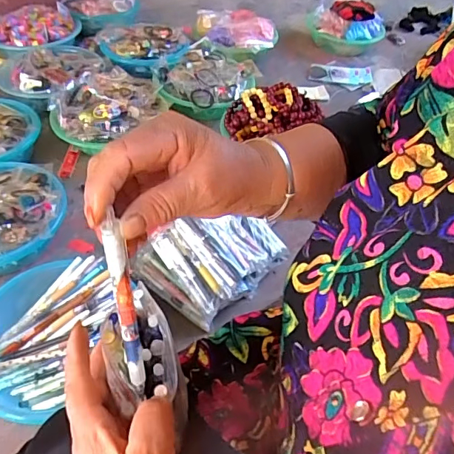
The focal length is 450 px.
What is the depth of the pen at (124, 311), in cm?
27.1
